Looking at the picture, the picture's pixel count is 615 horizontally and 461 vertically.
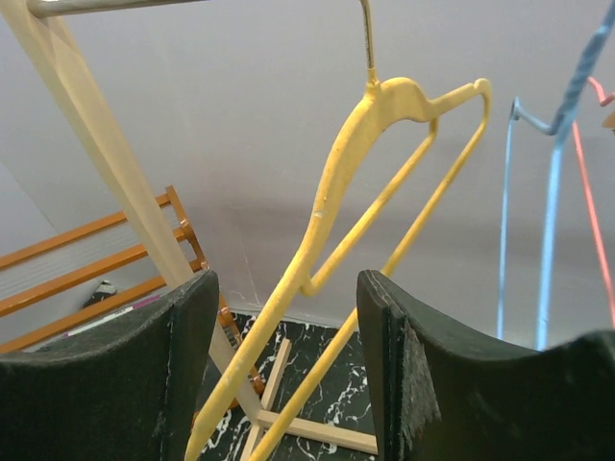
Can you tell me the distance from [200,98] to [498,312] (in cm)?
53.1

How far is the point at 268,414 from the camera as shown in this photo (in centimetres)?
53.3

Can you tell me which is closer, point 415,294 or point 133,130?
point 133,130

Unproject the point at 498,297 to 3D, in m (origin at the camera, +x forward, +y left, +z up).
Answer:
(0.561, -0.284, -0.094)

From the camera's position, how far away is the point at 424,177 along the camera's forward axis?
0.468 meters

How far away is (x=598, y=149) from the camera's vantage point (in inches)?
15.52

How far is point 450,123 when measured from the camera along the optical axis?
0.417m

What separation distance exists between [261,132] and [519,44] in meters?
0.296

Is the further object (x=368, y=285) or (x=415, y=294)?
(x=415, y=294)

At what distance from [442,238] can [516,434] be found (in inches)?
19.38

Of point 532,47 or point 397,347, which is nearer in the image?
point 397,347

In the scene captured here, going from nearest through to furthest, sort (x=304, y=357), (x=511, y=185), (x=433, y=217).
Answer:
(x=511, y=185), (x=433, y=217), (x=304, y=357)

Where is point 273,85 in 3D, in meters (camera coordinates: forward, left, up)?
(0.444, 0.041, 0.174)

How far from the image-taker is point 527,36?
0.348m

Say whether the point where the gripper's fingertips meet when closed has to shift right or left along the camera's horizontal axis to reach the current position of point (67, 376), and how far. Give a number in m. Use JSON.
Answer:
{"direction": "left", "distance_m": 0.029}

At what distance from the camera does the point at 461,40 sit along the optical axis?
0.365m

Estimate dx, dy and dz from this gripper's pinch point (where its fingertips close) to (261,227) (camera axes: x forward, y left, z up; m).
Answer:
(0.448, 0.065, 0.028)

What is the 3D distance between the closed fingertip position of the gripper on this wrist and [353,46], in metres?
0.330

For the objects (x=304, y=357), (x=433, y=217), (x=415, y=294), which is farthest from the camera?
(x=304, y=357)

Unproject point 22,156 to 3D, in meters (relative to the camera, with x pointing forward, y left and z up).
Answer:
(0.629, 0.481, 0.131)

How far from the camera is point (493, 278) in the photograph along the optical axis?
21.24 inches

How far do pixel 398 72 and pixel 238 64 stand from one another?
0.183 metres

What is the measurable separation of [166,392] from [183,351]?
1.5cm

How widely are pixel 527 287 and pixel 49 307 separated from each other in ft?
2.822

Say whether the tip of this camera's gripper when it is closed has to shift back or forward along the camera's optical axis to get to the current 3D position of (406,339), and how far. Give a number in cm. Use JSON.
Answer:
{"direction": "back", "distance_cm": 5.5}

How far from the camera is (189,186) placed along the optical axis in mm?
581

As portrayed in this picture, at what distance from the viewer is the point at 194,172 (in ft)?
1.837
